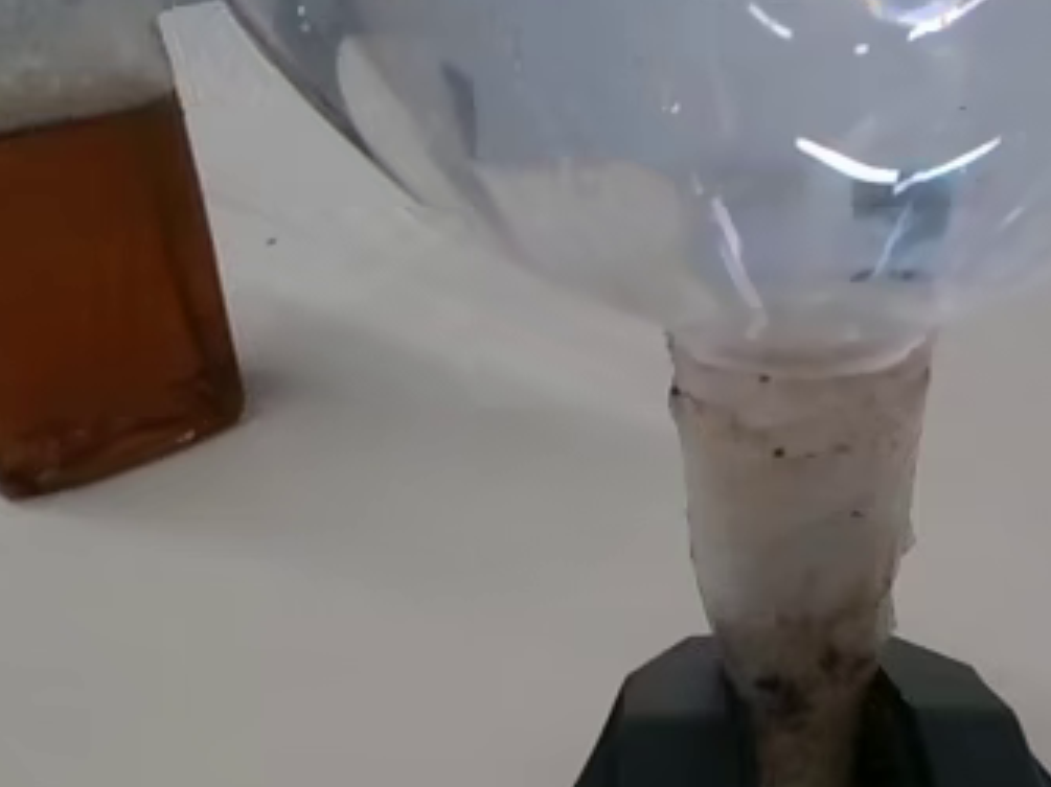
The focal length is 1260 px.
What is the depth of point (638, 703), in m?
0.081
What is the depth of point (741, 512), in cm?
7.7
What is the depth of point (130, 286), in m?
0.237
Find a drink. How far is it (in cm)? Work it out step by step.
Position in the image: (51, 277)
Edges: (10, 137), (92, 478)
Span in the image = √((92 - 10)² + (478 - 137)²) = 351 px
True span ≈ 6.6 cm
Distance = focal length × true span / span in the image = 1260 × 6.6 / 351 = 23.7 cm
